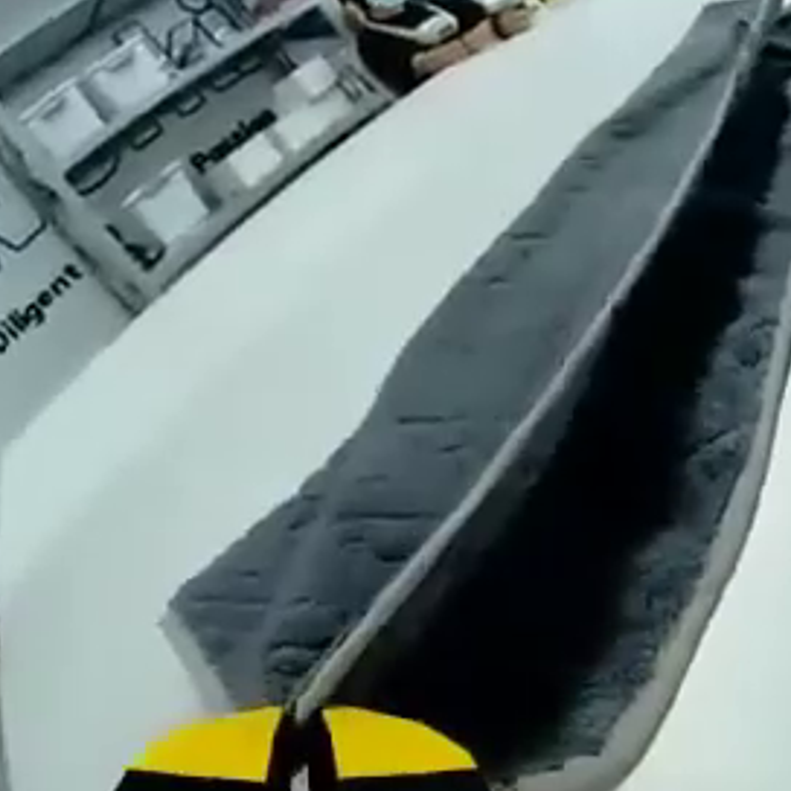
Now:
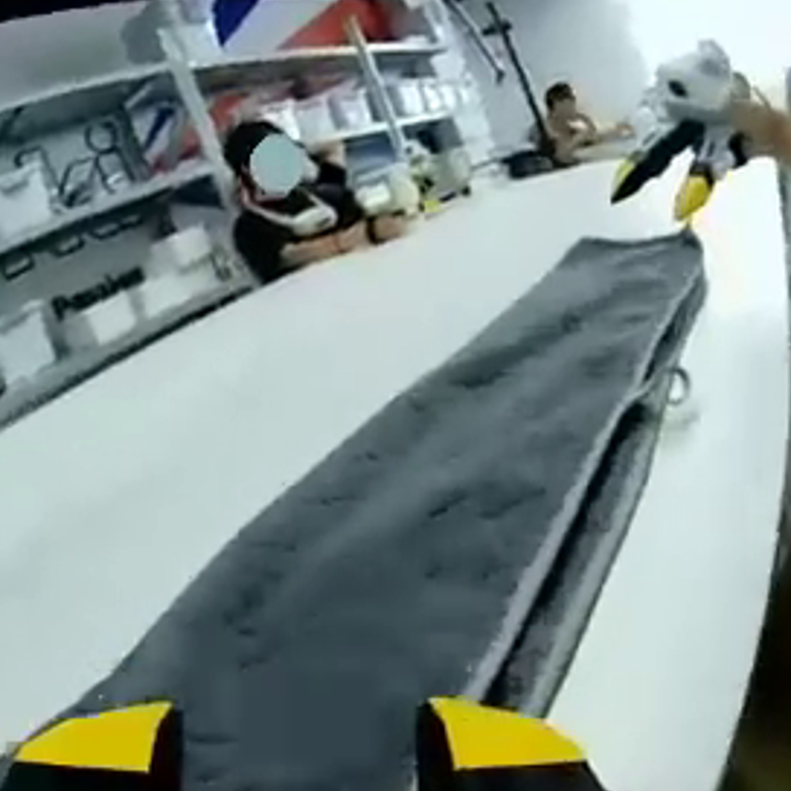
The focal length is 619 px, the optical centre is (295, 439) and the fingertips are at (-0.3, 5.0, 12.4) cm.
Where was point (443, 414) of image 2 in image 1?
[597, 184]
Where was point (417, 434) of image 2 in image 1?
[574, 208]
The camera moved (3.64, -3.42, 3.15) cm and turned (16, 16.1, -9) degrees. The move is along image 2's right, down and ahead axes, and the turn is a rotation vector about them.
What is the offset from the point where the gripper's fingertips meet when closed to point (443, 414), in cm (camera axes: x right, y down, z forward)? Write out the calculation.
In image 1: (597, 184)
Lens distortion: too large to triangulate
Depth ≈ 35.9 cm
Right of the camera ≈ 8.8 cm
Down from the camera ≈ -1.5 cm
Offset = (right, down, depth) − fingertips = (8.8, -1.5, 35.9) − (-0.3, 5.0, 12.4) = (9.1, -6.5, 23.5) cm
Between the fingers? no
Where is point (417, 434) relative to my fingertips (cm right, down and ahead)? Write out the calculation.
In image 1: (574, 208)
Lens distortion: too large to triangulate
Depth ≈ 34.5 cm
Right of the camera = (x − centre x) × depth / focal length = (417 − 295) × 34.5 / 619 = 6.8 cm
Down from the camera = (y − centre y) × depth / focal length = (434 − 439) × 34.5 / 619 = -0.3 cm
Offset = (right, down, depth) − fingertips = (6.8, -0.3, 34.5) − (-0.3, 5.0, 12.4) = (7.1, -5.3, 22.1) cm
Between the fingers? no
